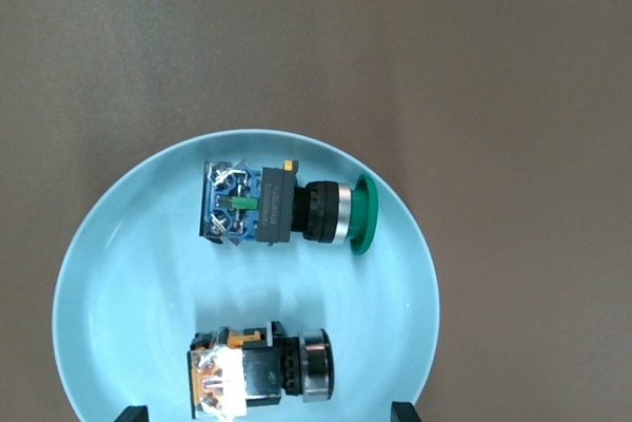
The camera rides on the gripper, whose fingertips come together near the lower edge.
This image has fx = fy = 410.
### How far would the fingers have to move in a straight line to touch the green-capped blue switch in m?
0.088m

